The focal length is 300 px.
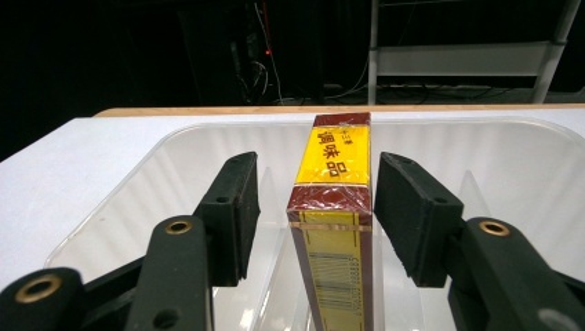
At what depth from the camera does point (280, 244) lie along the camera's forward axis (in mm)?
224

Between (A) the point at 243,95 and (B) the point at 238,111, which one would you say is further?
(A) the point at 243,95

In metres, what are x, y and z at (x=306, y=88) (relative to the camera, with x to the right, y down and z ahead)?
(0.098, -0.497, 1.954)

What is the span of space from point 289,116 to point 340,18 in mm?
1551

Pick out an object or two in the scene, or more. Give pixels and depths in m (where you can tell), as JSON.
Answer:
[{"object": "clear plastic divided tray", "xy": [138, 186]}, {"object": "slim red-and-yellow box", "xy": [333, 207], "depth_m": 0.088}]

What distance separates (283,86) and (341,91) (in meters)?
0.392

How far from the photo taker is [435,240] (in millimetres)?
73

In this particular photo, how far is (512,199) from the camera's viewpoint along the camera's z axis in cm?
18.4

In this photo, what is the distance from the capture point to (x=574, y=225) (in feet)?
0.465

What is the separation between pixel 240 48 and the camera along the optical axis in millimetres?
1805

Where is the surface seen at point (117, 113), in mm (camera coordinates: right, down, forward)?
(-317, -94, 544)

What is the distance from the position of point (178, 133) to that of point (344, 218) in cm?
15.8

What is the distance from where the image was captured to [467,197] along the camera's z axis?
18.4 centimetres

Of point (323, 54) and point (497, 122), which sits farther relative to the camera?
point (323, 54)

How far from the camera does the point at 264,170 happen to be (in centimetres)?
21.8

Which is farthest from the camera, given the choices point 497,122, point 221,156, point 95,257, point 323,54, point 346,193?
point 323,54

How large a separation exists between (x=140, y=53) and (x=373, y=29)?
1.072m

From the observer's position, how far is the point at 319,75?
185.3 cm
